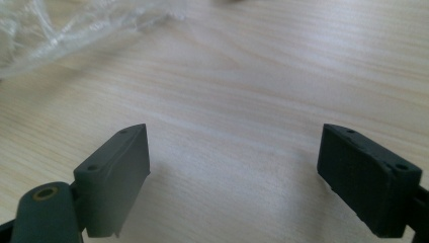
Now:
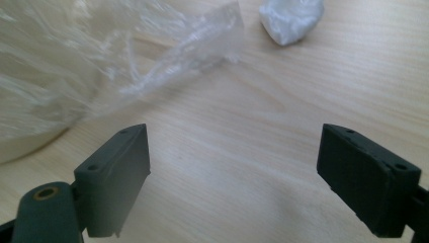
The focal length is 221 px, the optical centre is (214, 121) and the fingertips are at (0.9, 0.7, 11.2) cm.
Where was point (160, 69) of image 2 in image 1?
[81, 24]
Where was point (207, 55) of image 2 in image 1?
[146, 9]
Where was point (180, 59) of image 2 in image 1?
[108, 12]
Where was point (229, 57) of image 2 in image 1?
[174, 13]
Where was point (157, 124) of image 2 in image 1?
[87, 92]
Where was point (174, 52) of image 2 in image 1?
[98, 2]
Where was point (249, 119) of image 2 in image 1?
[196, 80]
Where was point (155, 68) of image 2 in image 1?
[73, 22]
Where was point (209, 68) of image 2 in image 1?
[150, 26]
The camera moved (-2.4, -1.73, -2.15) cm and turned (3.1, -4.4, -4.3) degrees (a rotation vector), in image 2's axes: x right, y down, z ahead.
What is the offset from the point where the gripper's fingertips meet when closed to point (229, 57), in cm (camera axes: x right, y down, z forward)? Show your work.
In image 1: (174, 13)
Lens distortion: small
With the camera's turn undone = (174, 13) rotated by (-3.1, 4.4, 4.3) degrees = (200, 26)
Shift in y = 26 - 57 = -31 px
Pixels from centre = 26 - 121 = -95 px
Depth = (focal length * move down - pixels from centre * move ahead) / shift = (221 * (-1.73) - (-95) * (-2.15)) / (-31) = (-382.33 - 204.25) / (-31) = -586.58 / (-31) = 18.9 cm
Right of the camera = (x - centre x) * depth / focal length = (229 - 214) * 18.9 / 221 = 1.3 cm
Down from the camera = (y - centre y) * depth / focal length = (57 - 121) * 18.9 / 221 = -5.5 cm
Offset = (right, down, depth) - fingertips = (1.3, -5.5, 18.9) - (0.9, 0.7, 11.2) = (0.4, -6.2, 7.7) cm
Between the fingers? no
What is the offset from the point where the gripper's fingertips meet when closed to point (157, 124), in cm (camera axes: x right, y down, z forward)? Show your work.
In image 1: (87, 92)
Lens distortion: small
With the camera's turn undone = (87, 92) rotated by (-3.1, 4.4, 4.3) degrees = (111, 97)
Shift in x = 111 - 157 = -46 px
Pixels from centre = 111 - 214 = -103 px
Depth = (focal length * move right - pixels from centre * move ahead) / shift = (221 * (-2.4) - (-103) * (-2.15)) / (-46) = (-530.4 - 221.45) / (-46) = -751.85 / (-46) = 16.3 cm
Right of the camera = (x - centre x) * depth / focal length = (157 - 214) * 16.3 / 221 = -4.2 cm
Down from the camera = (y - centre y) * depth / focal length = (124 - 121) * 16.3 / 221 = 0.2 cm
Offset = (right, down, depth) - fingertips = (-4.2, 0.2, 16.3) - (0.9, 0.7, 11.2) = (-5.1, -0.5, 5.1) cm
Between the fingers? no
